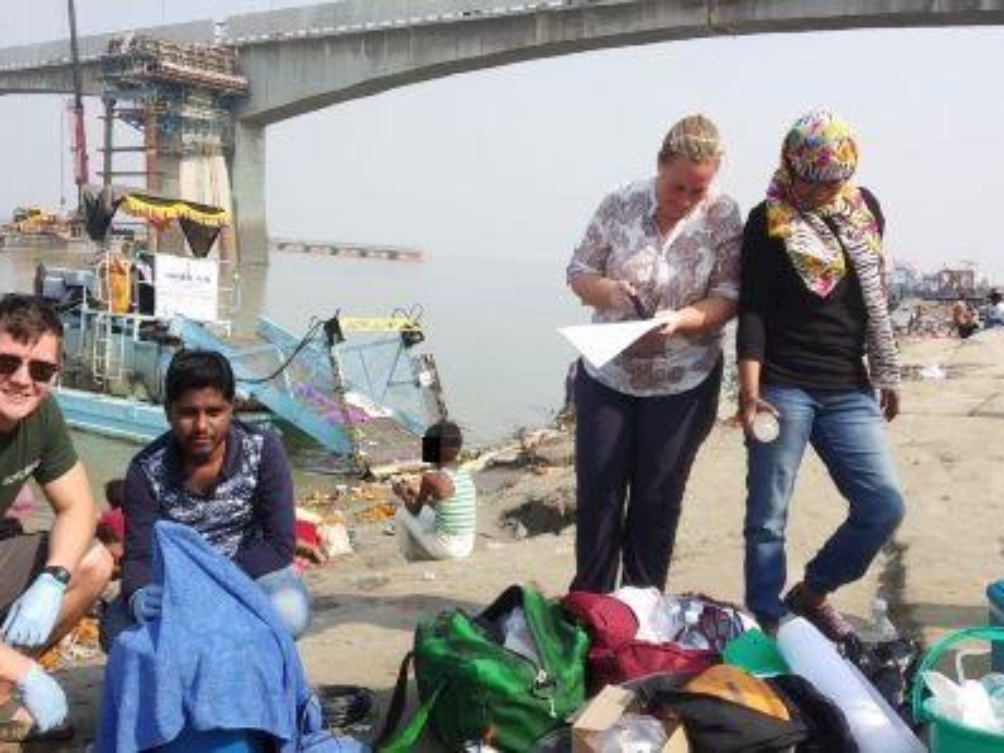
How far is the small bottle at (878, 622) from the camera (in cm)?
379.3
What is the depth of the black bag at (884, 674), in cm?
305.5
